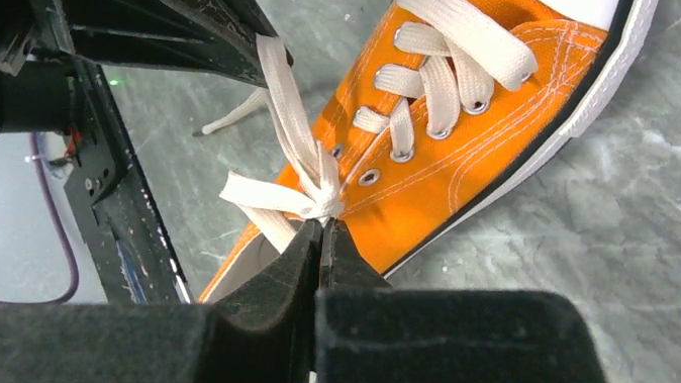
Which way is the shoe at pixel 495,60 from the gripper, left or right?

Right

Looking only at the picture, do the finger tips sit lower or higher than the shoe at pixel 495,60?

Lower

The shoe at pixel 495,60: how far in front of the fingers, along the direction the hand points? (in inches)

Approx. 1.1in

